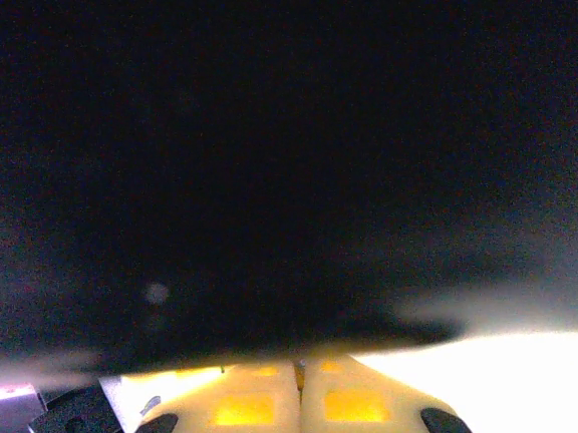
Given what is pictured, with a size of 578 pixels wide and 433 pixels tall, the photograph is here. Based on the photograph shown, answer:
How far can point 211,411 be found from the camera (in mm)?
66

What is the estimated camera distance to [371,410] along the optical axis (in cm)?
7.1

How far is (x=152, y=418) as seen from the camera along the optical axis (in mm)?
63

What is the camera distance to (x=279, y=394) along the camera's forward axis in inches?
2.73

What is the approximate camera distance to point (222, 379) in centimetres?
7.5

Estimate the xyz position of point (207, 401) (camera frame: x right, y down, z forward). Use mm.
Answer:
(-14, 32, 67)

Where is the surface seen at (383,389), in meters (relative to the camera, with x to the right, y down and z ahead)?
(0.017, 0.031, 0.070)

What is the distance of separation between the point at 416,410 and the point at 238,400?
0.031 meters

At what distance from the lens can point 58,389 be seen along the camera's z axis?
13.5 centimetres

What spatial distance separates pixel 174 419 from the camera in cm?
6.2

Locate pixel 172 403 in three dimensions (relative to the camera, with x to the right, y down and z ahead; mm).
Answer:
(-20, 32, 67)

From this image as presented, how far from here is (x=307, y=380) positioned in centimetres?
7.3

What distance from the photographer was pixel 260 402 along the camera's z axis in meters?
0.071
